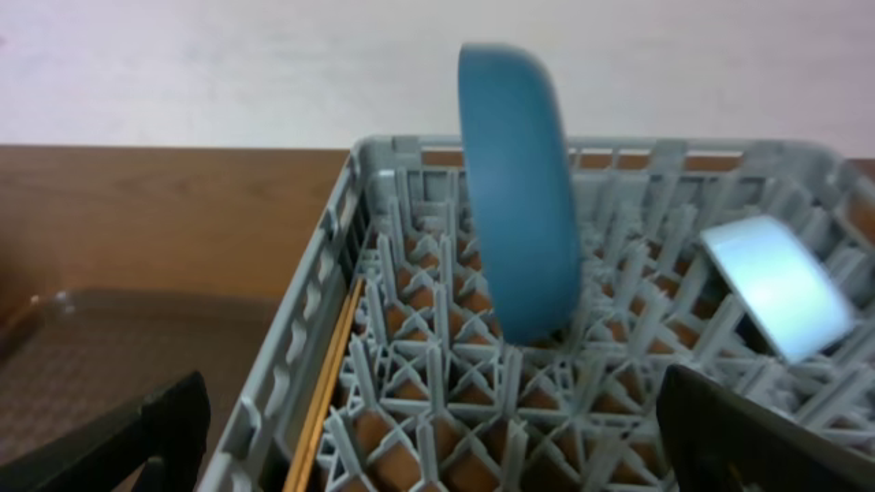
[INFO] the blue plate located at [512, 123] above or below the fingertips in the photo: above
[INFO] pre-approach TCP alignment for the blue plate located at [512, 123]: right 3.8 cm and up 3.4 cm
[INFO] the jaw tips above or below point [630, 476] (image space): above
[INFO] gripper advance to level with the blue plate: 15.3 cm
